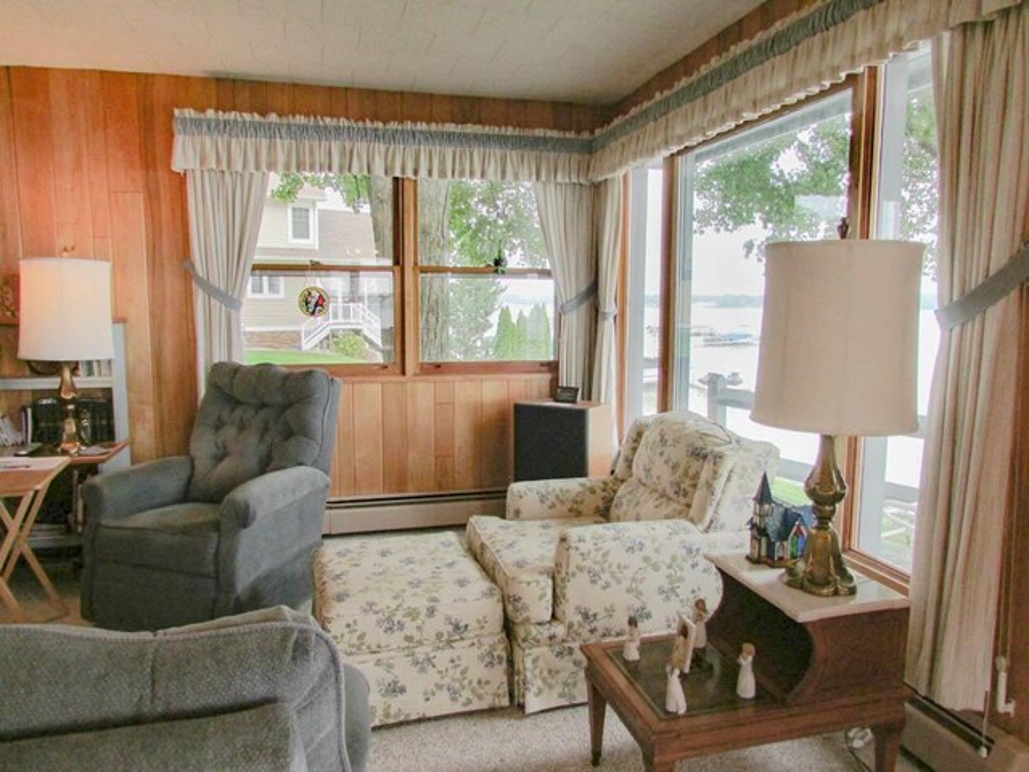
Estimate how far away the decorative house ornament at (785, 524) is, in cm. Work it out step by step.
Edge pixels: (765, 471), (765, 564)
Actual size ~ 25.2 cm
Size in the image = 564 - 471 = 93 px
Focal length ~ 700 px
Distance = focal length * actual size / size in the image = 700 * 25.2 / 93 = 189.7 cm
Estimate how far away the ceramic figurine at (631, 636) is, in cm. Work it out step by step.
Edge pixels: (633, 615), (631, 662)
Actual size ~ 12.5 cm
Size in the image = sqrt((633 - 631)**2 + (662 - 615)**2) = 47 px
Distance = focal length * actual size / size in the image = 700 * 12.5 / 47 = 186.2 cm
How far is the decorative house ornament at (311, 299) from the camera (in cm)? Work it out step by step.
Edge pixels: (314, 285), (314, 317)
Actual size ~ 18.4 cm
Size in the image = 317 - 285 = 32 px
Distance = focal length * actual size / size in the image = 700 * 18.4 / 32 = 402.5 cm
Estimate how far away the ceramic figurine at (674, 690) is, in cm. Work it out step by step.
Edge pixels: (676, 666), (676, 715)
Actual size ~ 11.4 cm
Size in the image = 715 - 666 = 49 px
Distance = focal length * actual size / size in the image = 700 * 11.4 / 49 = 162.9 cm
